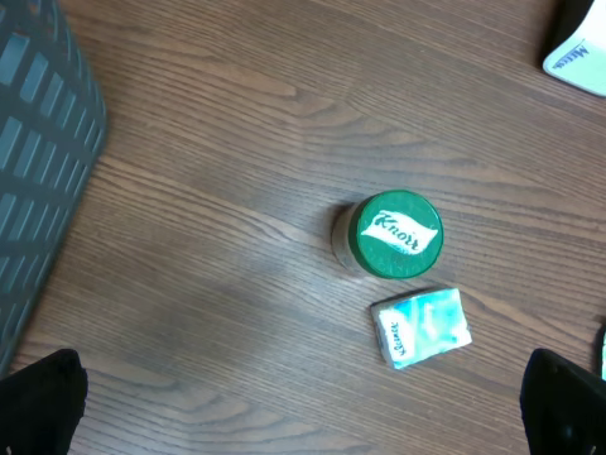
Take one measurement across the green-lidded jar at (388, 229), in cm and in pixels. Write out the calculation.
True size ≈ 6.3 cm
Edge pixels: (388, 191), (388, 278)
Apparent size = 278 - 191 = 87 px
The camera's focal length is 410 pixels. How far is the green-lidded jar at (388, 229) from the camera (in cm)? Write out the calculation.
Distance from the camera = focal length · true size / apparent size = 410 · 6.3 / 87 = 29.7 cm
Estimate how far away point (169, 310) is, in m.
0.359
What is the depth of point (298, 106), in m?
0.383
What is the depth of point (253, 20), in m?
0.386
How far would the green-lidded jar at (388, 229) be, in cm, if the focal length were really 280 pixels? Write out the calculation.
Distance from the camera = focal length · true size / apparent size = 280 · 6.3 / 87 = 20.3 cm
